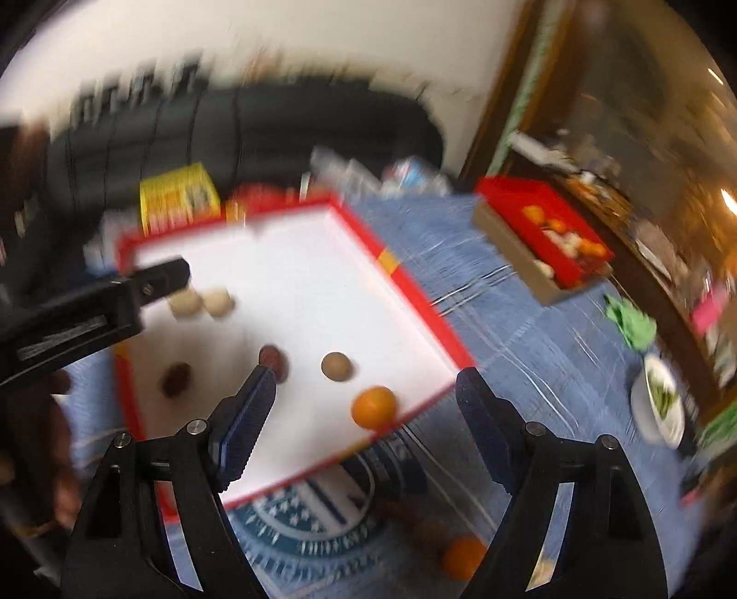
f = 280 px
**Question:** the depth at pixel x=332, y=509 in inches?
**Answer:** Roughly 6.0 inches.

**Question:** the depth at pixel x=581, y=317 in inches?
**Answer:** Roughly 14.0 inches.

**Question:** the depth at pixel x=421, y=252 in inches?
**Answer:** Roughly 13.9 inches.

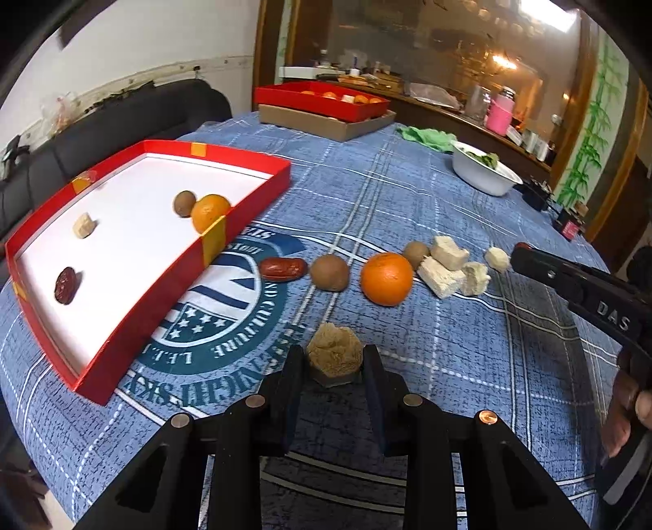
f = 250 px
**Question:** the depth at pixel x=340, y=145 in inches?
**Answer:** Roughly 14.4 inches.

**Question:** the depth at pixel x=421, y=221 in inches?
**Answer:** Roughly 9.4 inches.

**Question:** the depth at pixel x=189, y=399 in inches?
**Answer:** Roughly 4.1 inches.

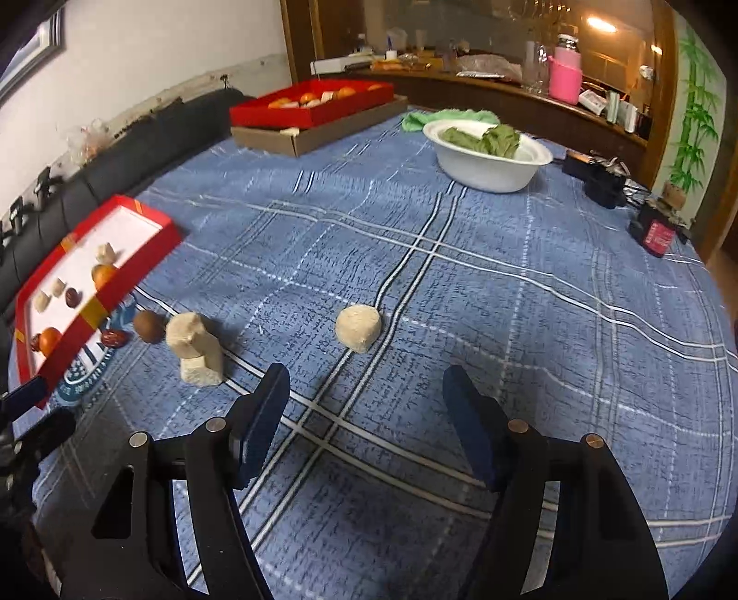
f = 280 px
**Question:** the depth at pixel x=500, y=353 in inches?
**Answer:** Roughly 5.9 inches.

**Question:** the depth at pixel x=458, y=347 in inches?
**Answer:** Roughly 6.1 inches.

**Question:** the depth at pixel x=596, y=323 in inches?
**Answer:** Roughly 6.0 inches.

